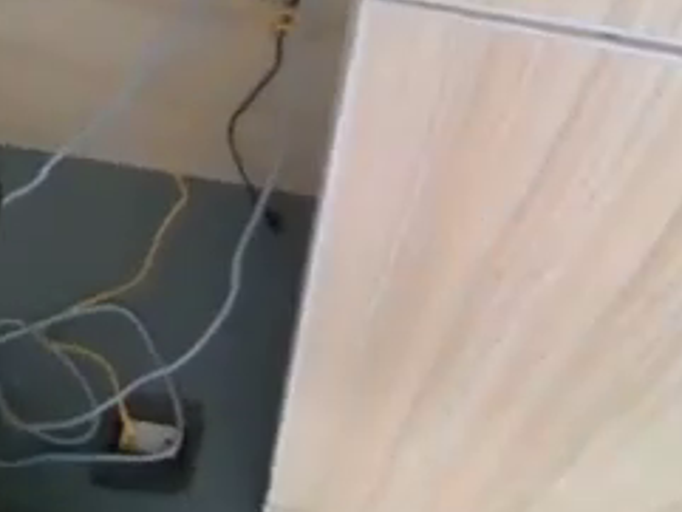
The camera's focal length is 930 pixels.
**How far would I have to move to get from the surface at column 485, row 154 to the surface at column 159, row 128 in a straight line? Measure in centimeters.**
81.4 cm.

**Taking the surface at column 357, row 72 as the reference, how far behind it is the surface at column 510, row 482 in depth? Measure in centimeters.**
34.6 cm.

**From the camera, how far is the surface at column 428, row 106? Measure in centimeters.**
38.8 cm.

